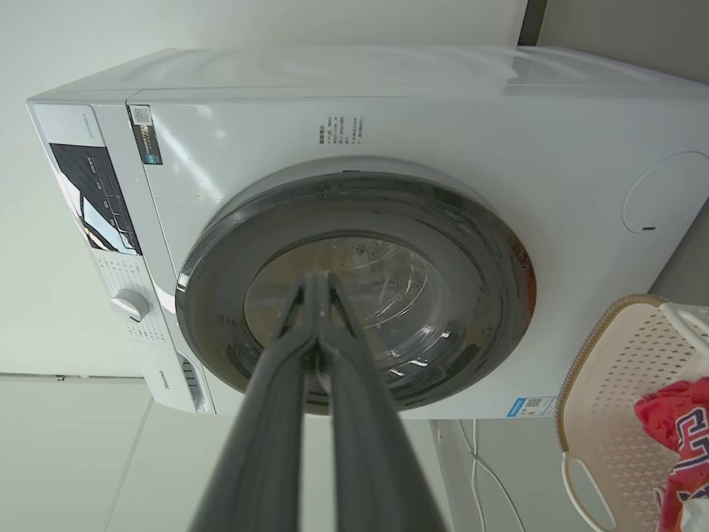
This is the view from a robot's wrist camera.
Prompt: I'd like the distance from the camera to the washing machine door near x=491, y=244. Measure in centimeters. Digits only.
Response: 43.1

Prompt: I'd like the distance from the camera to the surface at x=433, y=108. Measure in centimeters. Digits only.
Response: 38.7

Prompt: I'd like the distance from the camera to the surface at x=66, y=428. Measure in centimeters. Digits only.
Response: 130.3

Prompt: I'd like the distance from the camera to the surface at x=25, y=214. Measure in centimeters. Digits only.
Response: 99.9

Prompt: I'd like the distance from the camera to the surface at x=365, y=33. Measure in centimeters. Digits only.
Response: 84.8

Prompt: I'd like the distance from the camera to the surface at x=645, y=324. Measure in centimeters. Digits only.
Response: 50.6

